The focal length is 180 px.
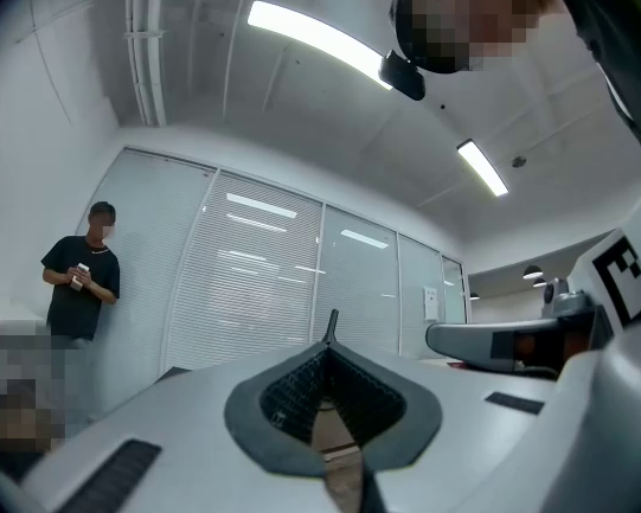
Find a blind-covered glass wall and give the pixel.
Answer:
[268, 295]

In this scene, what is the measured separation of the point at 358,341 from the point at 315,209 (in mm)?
1382

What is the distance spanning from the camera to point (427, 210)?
111.69 inches

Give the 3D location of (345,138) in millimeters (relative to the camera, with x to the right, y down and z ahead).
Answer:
(352, -1740, 2330)

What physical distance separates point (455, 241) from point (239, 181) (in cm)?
387.6

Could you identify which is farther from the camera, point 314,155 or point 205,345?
point 314,155

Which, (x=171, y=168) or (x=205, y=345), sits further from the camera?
(x=171, y=168)

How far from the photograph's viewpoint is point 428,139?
210.4 centimetres

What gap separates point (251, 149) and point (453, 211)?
396.1cm

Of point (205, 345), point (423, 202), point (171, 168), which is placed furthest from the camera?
point (423, 202)

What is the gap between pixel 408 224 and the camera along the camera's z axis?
2437mm

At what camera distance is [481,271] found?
9.035ft

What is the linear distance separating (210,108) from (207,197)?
1.232 metres

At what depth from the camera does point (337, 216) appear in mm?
1888

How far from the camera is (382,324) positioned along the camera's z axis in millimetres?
1761

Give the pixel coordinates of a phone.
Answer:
[83,267]

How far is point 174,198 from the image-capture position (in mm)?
1230

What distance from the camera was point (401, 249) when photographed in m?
2.202

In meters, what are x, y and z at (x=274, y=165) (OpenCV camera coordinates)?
(-0.481, -0.943, 1.711)
